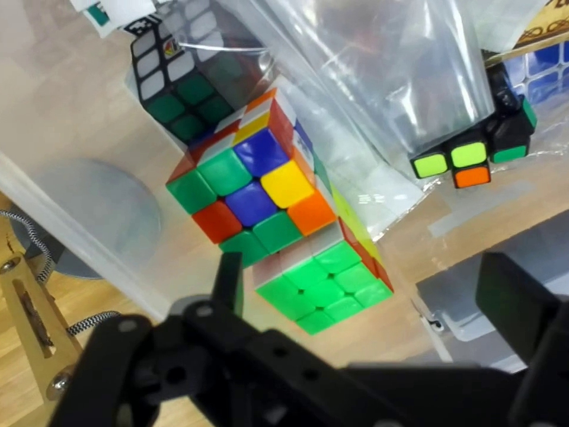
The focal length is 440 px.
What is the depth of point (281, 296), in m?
0.23
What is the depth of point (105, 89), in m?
0.39
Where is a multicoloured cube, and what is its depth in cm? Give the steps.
Position in the image: (196, 82)
Endpoints: (149, 114), (242, 24)
Size in the image = √((242 - 149)² + (114 - 24)²) = 129 px
Physical size ≈ 6.4 cm
Depth = focal length · physical size / size in the image = 440 · 6.4 / 129 = 21.8 cm
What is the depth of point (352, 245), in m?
0.22
